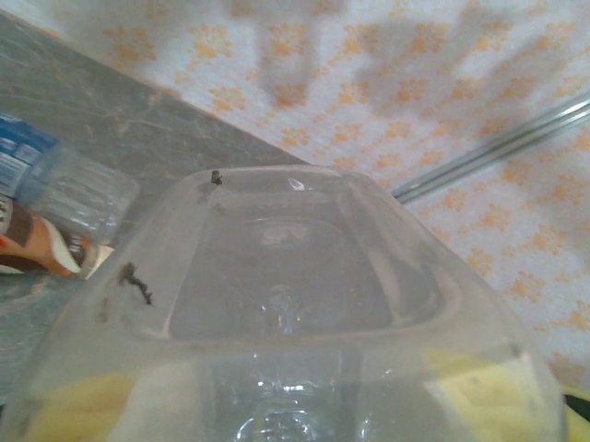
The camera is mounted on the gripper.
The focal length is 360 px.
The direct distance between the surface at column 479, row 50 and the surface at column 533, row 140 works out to 0.270 meters.
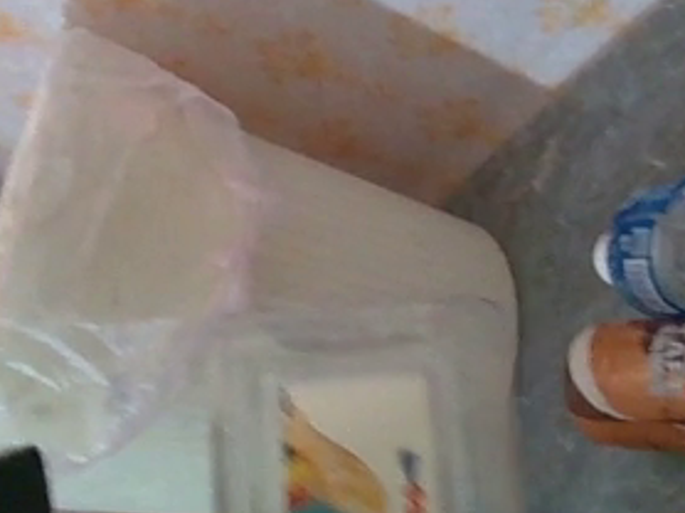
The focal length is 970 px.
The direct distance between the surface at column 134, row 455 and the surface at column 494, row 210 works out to 0.296 meters.
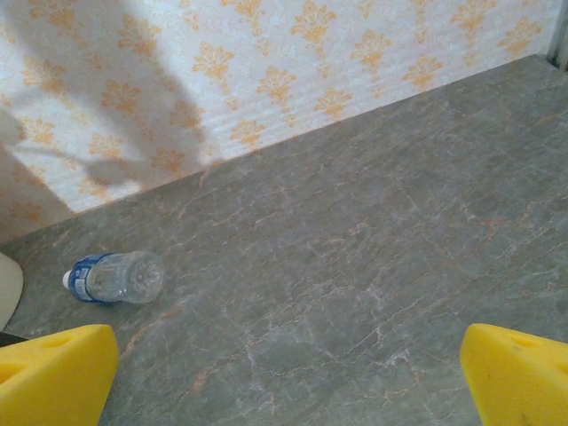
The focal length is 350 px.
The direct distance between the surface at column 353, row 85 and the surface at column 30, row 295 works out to 0.590 meters.
